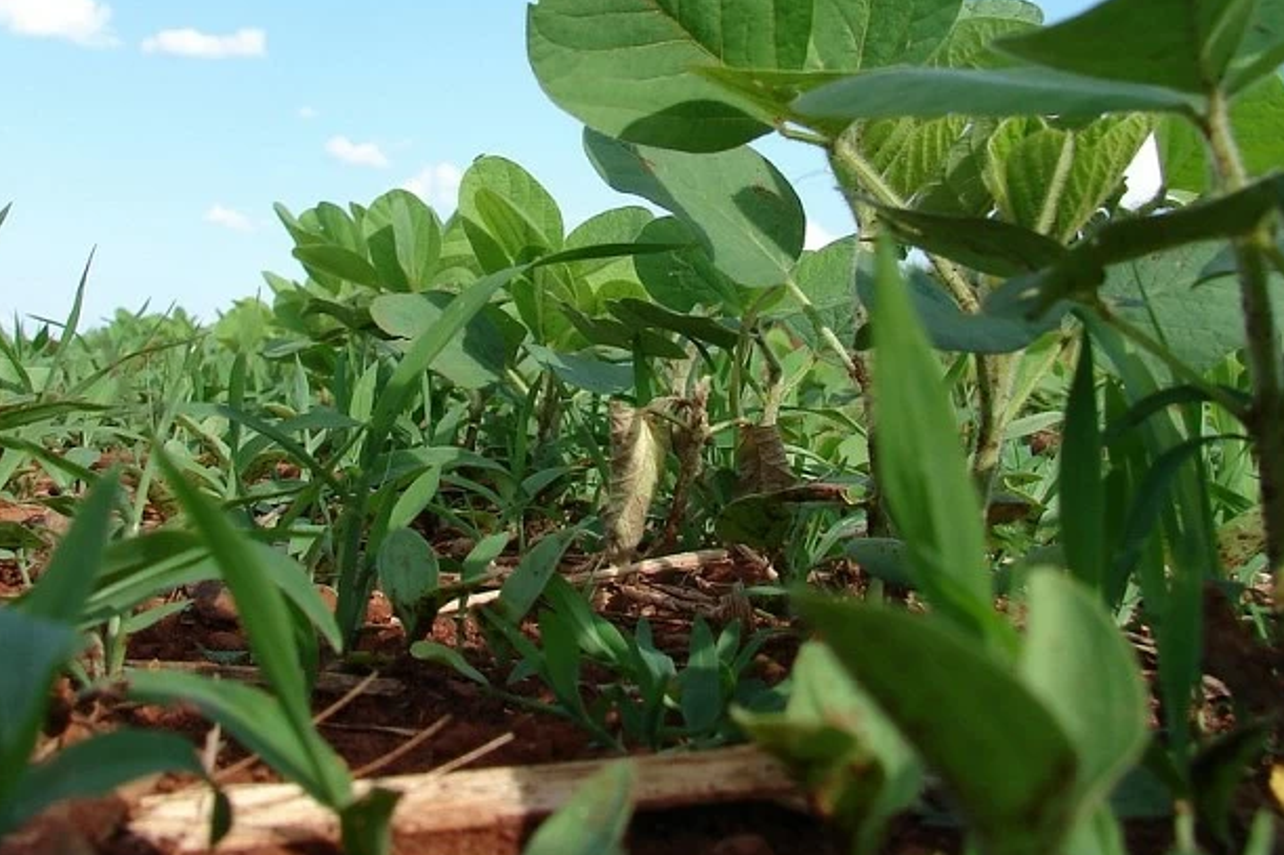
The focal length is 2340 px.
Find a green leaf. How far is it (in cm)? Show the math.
Position in the image: (982, 97)
Opposite edges: (793, 106), (1196, 97)
Span in pixels = sqrt((1196 - 793)^2 + (106 - 97)^2) = 403 px
Real span ≈ 7.1 cm
Distance from the camera = focal length * real span / span in pixels = 2340 * 7.1 / 403 = 41.2 cm
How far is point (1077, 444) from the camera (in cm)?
45.1
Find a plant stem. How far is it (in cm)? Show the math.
Position in the image: (1259, 358)
Opposite edges: (1217, 89), (1280, 610)
Span in pixels = sqrt((1280 - 1217)^2 + (610 - 89)^2) = 525 px
Real span ≈ 9.8 cm
Distance from the camera = focal length * real span / span in pixels = 2340 * 9.8 / 525 = 43.7 cm
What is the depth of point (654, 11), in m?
0.558
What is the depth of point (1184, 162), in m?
0.567
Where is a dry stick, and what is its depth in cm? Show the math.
Position in the image: (457, 799)
Opposite edges: (129, 824), (784, 774)
Span in pixels = sqrt((784 - 129)^2 + (824 - 774)^2) = 657 px
Real span ≈ 12.4 cm
Distance from the camera = focal length * real span / span in pixels = 2340 * 12.4 / 657 = 44.2 cm
